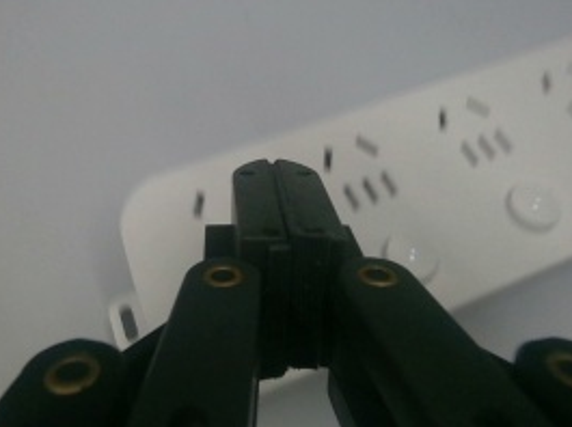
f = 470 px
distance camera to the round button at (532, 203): 14cm.
